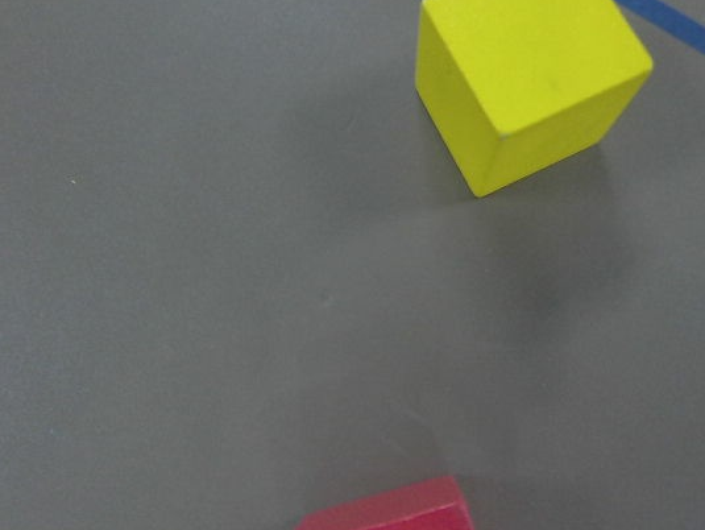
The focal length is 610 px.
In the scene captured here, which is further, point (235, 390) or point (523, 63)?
point (235, 390)

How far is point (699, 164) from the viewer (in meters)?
0.213

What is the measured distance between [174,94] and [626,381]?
0.193 meters

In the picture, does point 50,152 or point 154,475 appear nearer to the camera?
point 154,475

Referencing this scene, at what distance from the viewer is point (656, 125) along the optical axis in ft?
0.711

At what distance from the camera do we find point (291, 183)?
224mm

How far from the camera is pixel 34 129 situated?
0.237 metres

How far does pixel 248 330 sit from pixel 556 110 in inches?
4.82

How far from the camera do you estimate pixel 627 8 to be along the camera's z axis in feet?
0.745

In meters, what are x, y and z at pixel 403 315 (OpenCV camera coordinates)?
(0.018, 0.018, 0.211)

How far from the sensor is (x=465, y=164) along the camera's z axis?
20.7 centimetres

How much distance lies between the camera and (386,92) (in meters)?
0.228

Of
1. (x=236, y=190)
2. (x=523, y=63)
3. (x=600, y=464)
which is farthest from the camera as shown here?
(x=236, y=190)

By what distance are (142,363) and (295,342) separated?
54 mm

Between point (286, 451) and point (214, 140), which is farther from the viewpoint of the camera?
point (214, 140)

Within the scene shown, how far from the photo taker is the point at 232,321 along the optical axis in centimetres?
21.5

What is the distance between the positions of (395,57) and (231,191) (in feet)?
0.261

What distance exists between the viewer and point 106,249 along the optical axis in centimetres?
22.4

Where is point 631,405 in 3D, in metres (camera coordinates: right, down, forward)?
(0.092, 0.046, 0.198)

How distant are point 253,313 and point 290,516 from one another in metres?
0.069

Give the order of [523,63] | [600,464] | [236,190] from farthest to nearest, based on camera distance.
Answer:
[236,190]
[600,464]
[523,63]

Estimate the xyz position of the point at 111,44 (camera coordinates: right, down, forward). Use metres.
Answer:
(-0.094, -0.086, 0.242)

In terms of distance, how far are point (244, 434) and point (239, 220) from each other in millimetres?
75
